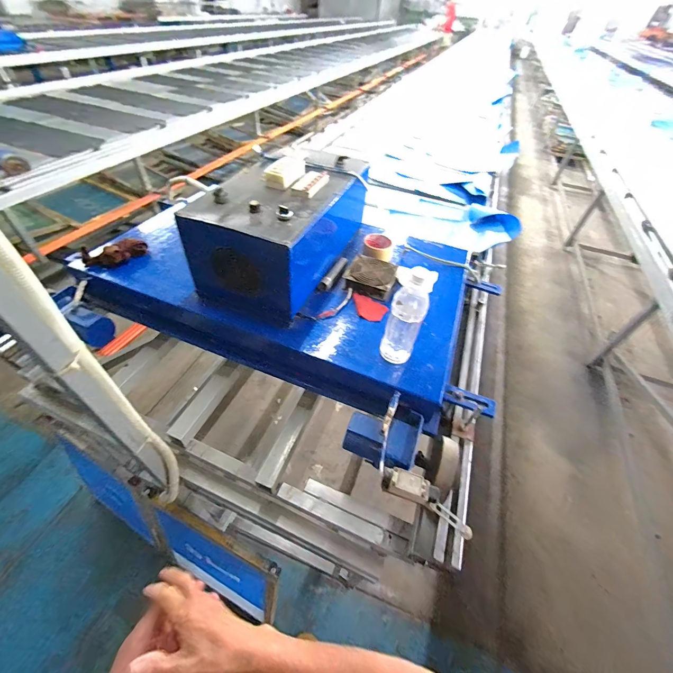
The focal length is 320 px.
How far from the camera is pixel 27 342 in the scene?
1.148 ft

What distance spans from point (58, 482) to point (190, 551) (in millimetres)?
726

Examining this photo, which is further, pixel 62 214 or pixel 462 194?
pixel 62 214

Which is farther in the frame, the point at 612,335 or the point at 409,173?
the point at 612,335

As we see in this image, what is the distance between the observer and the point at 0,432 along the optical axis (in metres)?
1.34

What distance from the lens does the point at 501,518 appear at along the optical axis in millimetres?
1222

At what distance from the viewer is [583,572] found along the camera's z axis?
1140mm

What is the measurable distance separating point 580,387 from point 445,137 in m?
1.67

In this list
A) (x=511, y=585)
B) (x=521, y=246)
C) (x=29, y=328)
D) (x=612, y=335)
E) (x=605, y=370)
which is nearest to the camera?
(x=29, y=328)

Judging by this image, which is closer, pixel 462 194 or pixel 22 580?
pixel 22 580

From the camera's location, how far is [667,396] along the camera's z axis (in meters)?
1.61

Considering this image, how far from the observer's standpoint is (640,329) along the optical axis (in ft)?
6.40

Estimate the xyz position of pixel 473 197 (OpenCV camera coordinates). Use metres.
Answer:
(0.623, -0.633, 1.452)

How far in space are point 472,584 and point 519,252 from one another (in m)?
2.24

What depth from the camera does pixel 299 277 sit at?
0.75m

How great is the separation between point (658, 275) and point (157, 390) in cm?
216.1

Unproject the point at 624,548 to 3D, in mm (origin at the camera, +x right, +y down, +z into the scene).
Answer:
(998, 737, 1106)

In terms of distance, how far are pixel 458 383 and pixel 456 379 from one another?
0.01 metres

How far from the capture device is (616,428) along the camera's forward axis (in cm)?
146.6

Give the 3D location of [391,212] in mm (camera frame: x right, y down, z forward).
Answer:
(231, -518, 1330)

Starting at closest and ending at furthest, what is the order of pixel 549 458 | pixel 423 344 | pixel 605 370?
pixel 423 344 < pixel 549 458 < pixel 605 370

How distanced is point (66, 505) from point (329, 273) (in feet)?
4.23

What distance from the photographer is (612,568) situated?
1.09m
